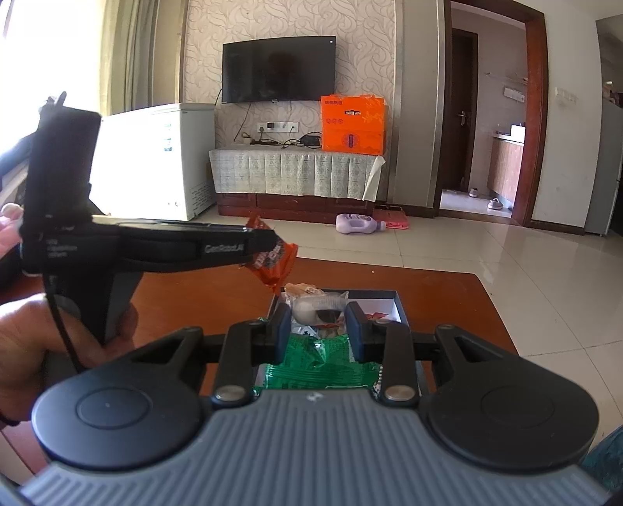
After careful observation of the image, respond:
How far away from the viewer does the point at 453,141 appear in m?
3.197

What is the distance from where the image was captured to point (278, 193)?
2050mm

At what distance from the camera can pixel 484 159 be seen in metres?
3.185

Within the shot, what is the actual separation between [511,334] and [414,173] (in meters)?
1.552

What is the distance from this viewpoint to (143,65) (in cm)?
203.6

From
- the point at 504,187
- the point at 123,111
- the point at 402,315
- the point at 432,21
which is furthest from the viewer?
the point at 504,187

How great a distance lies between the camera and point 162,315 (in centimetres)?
40.4

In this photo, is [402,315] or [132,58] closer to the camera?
[402,315]

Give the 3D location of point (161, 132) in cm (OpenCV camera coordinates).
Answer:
(-110.8, -72.7, 173.3)

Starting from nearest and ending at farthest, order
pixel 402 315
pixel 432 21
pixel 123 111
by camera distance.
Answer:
1. pixel 402 315
2. pixel 432 21
3. pixel 123 111

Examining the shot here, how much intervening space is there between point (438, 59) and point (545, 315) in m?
1.954

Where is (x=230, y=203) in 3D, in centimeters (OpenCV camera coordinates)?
(-67.1, -25.0, 215.2)

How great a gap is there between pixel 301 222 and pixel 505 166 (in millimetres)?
2491

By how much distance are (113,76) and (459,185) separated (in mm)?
4013

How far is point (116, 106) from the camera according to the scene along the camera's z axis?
6.225 ft

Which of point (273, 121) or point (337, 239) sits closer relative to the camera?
point (337, 239)

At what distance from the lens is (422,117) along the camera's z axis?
203.3cm

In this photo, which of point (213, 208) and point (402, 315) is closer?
point (402, 315)

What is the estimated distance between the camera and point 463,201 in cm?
288.7

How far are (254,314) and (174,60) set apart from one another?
8.945ft

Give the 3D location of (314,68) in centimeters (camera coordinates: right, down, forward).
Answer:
(-2.6, -130.2, 198.4)

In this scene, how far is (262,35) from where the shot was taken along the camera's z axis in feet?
6.494

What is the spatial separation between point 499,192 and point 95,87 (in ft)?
14.015
